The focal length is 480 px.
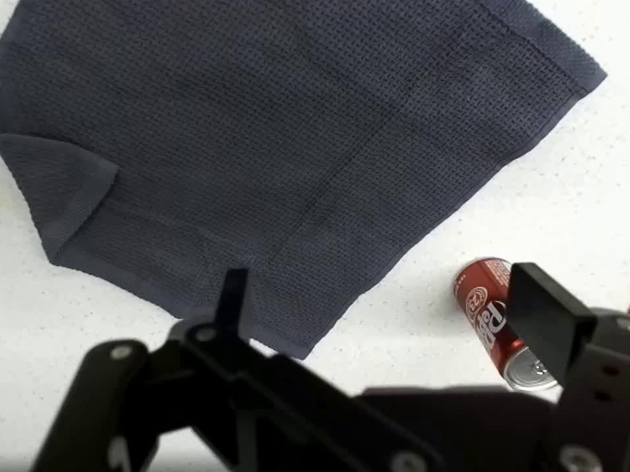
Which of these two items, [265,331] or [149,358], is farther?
[265,331]

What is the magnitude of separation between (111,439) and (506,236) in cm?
39.6

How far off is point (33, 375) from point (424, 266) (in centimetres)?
38.2

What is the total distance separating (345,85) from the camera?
333 mm

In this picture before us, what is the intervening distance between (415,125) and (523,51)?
8.4cm

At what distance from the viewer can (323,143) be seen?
35.4cm

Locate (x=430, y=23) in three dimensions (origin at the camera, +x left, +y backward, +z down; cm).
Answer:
(-7.6, -31.9, -14.0)

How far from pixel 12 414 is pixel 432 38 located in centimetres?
51.8

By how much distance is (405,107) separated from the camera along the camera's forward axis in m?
0.342

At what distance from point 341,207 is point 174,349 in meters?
0.278

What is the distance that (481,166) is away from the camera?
14.61 inches

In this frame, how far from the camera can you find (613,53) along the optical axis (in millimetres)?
347

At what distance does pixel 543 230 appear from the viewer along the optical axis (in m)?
0.421

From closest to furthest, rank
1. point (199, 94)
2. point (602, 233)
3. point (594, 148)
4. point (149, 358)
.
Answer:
point (149, 358), point (199, 94), point (594, 148), point (602, 233)

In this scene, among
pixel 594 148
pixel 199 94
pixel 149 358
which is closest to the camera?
pixel 149 358

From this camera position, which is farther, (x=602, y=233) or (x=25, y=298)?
(x=602, y=233)

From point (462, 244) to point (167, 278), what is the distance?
0.255 metres

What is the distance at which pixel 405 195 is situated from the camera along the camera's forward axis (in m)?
0.378

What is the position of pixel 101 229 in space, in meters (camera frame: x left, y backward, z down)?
(0.169, -0.370, -0.005)

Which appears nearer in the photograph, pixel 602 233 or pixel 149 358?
pixel 149 358

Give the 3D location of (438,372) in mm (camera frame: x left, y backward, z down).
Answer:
(-126, -500, 139)

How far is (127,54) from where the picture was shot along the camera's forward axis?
309 millimetres

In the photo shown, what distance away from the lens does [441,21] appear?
0.319m
